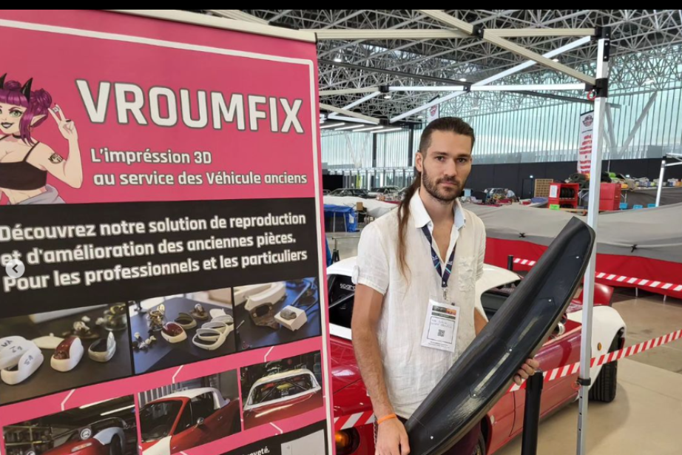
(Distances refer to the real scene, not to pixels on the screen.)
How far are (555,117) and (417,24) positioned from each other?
16.8 meters

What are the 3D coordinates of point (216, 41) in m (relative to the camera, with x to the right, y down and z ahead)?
(-0.36, -0.53, 1.17)

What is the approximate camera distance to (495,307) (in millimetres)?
3266

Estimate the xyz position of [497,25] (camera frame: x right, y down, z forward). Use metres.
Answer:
(7.26, -9.37, 18.89)

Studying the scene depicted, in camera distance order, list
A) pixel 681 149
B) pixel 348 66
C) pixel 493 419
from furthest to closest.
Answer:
pixel 681 149 → pixel 348 66 → pixel 493 419

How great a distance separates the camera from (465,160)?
158cm

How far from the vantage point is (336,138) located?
4772cm

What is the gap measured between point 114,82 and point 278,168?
0.49 metres

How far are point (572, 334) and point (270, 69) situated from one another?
122 inches

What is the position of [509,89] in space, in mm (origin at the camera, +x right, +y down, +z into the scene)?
(2487, -2034, 6020)

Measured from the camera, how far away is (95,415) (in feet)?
3.43

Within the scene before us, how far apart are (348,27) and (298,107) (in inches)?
762

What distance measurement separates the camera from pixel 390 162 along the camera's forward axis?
136 ft

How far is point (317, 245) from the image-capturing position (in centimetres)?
140

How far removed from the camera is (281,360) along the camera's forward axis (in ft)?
4.34

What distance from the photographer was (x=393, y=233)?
5.16ft

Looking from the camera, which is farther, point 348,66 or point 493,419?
point 348,66

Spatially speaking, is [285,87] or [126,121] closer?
[126,121]

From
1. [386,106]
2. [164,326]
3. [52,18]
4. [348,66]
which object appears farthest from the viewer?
[386,106]

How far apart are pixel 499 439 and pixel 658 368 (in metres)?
3.19

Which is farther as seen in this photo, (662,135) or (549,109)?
(549,109)

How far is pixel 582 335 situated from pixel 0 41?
10.2ft

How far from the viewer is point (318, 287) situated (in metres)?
1.39
